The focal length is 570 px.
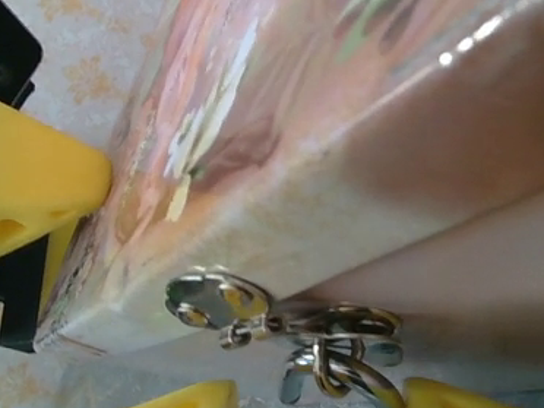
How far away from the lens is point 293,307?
83 millimetres

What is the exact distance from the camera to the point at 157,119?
0.13 metres

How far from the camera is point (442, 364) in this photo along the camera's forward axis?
0.10 meters

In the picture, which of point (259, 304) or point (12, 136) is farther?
point (12, 136)

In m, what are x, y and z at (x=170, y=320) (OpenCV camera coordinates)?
(-0.017, 0.020, 0.099)

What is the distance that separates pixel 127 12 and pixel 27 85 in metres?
0.46

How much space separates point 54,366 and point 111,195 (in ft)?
2.01

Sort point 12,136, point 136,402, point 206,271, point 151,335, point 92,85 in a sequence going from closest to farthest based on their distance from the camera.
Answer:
point 206,271
point 151,335
point 12,136
point 136,402
point 92,85

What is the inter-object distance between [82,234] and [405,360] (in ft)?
0.35

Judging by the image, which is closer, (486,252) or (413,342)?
(486,252)

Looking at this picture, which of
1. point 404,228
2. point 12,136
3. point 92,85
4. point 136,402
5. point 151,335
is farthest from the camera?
point 92,85

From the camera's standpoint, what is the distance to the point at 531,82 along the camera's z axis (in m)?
0.03

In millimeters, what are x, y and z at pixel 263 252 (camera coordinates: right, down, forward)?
(-1, 6, 67)

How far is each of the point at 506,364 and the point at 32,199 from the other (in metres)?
0.12

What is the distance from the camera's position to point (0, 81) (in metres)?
0.23

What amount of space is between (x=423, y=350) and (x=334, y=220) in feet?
0.17

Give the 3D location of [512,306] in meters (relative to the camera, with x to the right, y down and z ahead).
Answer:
(0.031, 0.013, 0.072)

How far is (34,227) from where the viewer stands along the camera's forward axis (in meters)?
0.16

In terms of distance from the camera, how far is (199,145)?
0.279ft

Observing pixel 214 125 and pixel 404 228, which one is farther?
pixel 214 125

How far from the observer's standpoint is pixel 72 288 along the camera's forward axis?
0.15m

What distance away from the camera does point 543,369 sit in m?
0.10

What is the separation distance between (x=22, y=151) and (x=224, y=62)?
0.271 ft
